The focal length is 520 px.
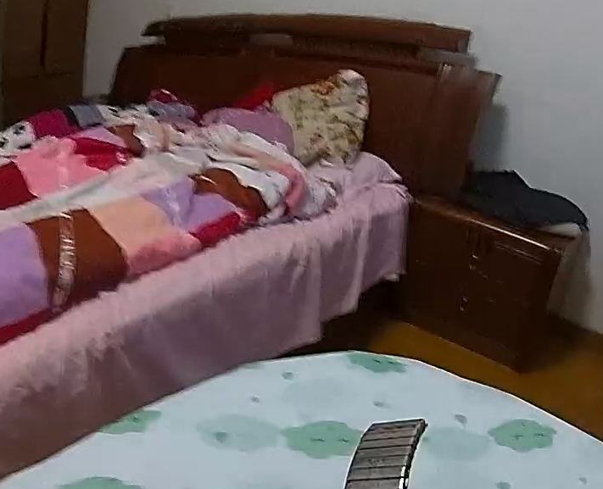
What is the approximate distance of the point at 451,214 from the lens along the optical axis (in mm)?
1659

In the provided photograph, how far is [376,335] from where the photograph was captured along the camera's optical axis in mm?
1752

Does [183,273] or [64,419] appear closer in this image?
[64,419]

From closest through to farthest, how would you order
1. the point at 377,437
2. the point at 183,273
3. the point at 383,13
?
the point at 377,437
the point at 183,273
the point at 383,13

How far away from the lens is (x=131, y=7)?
9.631 feet

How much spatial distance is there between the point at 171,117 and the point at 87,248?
1266 millimetres

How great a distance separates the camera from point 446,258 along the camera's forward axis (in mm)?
1695

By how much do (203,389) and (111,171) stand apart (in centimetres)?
94.5

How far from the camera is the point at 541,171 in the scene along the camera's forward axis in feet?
5.922

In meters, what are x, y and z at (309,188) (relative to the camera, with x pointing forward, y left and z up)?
(1.474, -0.022, 0.159)

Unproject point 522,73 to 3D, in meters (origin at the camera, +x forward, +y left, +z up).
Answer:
(1.766, -0.780, 0.682)

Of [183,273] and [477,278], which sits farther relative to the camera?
[477,278]

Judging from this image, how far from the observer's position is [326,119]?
1.825 metres

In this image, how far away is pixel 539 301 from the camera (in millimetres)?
1516

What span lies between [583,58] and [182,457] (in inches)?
73.10

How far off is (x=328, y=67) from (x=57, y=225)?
134.6 centimetres

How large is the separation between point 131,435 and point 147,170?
3.366 feet

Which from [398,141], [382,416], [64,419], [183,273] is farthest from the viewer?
[398,141]

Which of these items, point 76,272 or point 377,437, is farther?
point 76,272

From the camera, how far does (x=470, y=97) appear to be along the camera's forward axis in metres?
1.717

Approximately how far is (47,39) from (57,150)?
230.9 centimetres

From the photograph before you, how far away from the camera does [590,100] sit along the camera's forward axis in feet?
5.363

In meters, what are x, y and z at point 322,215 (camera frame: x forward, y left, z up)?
(1.497, -0.059, 0.083)
